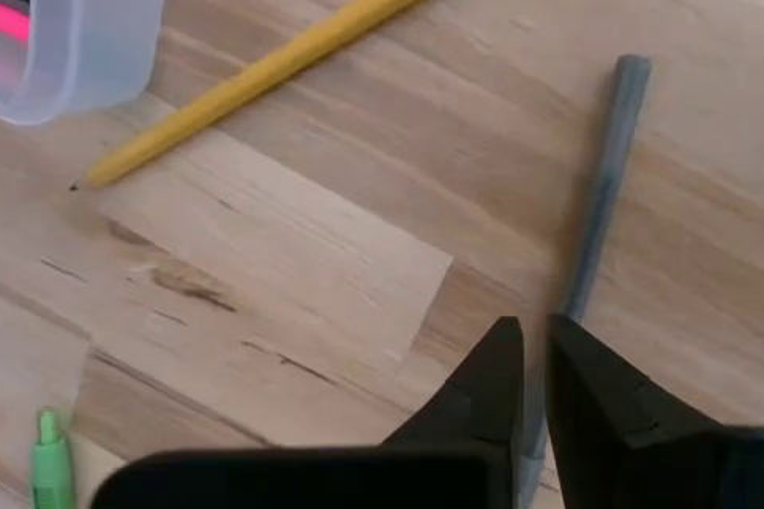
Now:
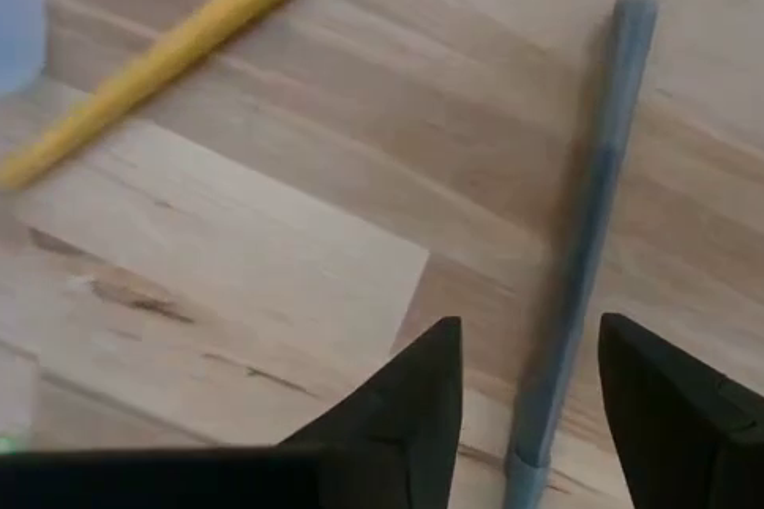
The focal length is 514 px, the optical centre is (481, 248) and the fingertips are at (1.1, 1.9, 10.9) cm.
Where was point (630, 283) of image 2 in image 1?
[622, 295]
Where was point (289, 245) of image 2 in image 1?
[330, 246]
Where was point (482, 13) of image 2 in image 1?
[509, 62]
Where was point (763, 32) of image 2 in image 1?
[737, 90]
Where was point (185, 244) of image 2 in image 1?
[239, 240]
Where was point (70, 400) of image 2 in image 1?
[114, 379]
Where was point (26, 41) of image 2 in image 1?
[141, 63]
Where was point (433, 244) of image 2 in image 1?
[456, 252]
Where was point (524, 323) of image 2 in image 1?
[530, 326]
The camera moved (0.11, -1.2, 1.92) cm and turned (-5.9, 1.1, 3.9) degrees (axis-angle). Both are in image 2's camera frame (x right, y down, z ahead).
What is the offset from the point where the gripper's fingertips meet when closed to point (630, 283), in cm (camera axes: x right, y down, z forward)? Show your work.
In image 1: (622, 295)
Lens distortion: small
Without the rotation = (622, 295) rotated by (5.9, -1.1, -3.9) degrees = (612, 233)
Disparity in y = 233 − 283 = -50 px
Pixels from centre = 233 − 248 = -15 px
Depth = (focal length × move down − pixels from centre × move ahead) / disparity = (514 × (-1.2) − (-15) × 1.92) / (-50) = (-616.8 − (-28.8)) / (-50) = -588 / (-50) = 11.8 cm
Right of the camera = (x − centre x) × depth / focal length = (630 − 481) × 11.8 / 514 = 3.4 cm
Down from the camera = (y − centre y) × depth / focal length = (283 − 248) × 11.8 / 514 = 0.8 cm
From the fingertips = (right, down, depth) − fingertips = (3.4, 0.8, 11.8) − (1.1, 1.9, 10.9) = (2.3, -1.1, 0.9) cm
Between the fingers? maybe
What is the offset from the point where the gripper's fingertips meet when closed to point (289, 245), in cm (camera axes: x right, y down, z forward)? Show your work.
In image 1: (330, 246)
Lens distortion: small
Without the rotation = (330, 246) rotated by (5.9, -1.1, -3.9) degrees = (317, 203)
Disparity in y = 203 − 245 = -42 px
Pixels from centre = 203 − 248 = -45 px
Depth = (focal length × move down − pixels from centre × move ahead) / disparity = (514 × (-1.2) − (-45) × 1.92) / (-42) = (-616.8 − (-86.4)) / (-42) = -530.4 / (-42) = 12.6 cm
Right of the camera = (x − centre x) × depth / focal length = (289 − 481) × 12.6 / 514 = -4.7 cm
Down from the camera = (y − centre y) × depth / focal length = (245 − 248) × 12.6 / 514 = -0.1 cm
From the fingertips = (right, down, depth) − fingertips = (-4.7, -0.1, 12.6) − (1.1, 1.9, 10.9) = (-5.8, -2.0, 1.7) cm
Between the fingers? no
